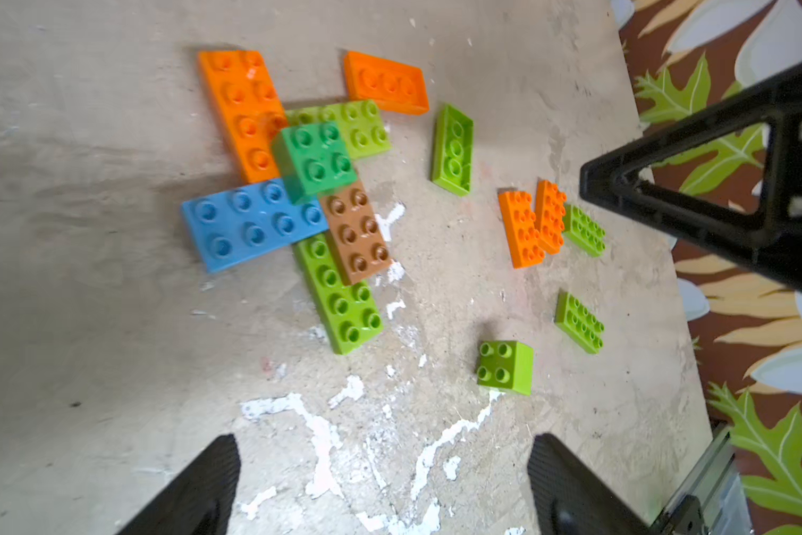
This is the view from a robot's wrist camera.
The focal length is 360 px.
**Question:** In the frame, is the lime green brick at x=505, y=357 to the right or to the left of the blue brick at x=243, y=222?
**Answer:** right

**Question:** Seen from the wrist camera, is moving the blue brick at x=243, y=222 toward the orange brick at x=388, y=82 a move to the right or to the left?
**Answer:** right

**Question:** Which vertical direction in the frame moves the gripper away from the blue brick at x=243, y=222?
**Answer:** down

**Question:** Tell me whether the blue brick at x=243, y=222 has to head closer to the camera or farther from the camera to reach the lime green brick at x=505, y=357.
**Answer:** farther

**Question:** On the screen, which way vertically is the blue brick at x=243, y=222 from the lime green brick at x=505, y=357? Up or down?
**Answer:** up

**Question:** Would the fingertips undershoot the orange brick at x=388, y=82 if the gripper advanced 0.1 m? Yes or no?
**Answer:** yes

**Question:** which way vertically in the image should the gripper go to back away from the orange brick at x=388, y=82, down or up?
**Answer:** down

